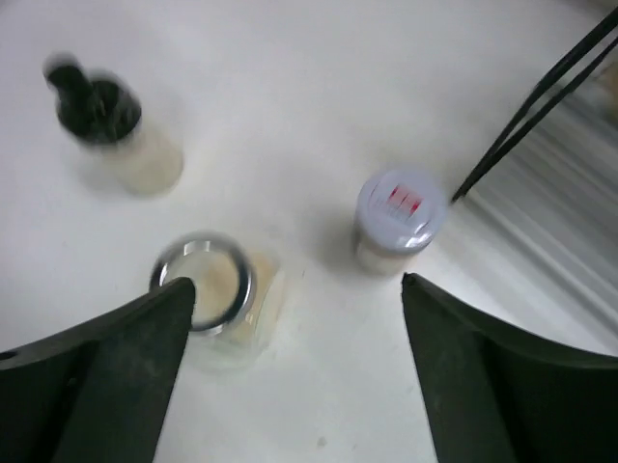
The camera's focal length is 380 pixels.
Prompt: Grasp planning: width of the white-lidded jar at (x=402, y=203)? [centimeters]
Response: 5.9

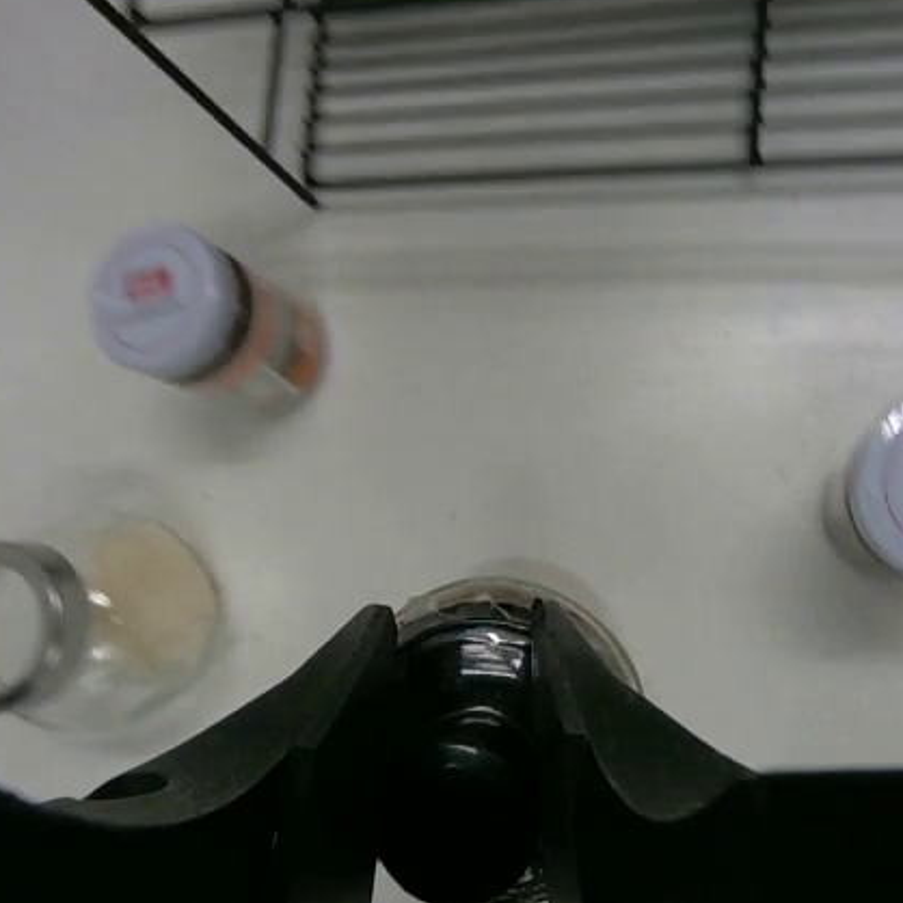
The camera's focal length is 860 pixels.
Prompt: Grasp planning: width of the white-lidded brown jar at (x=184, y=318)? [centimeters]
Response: 5.5

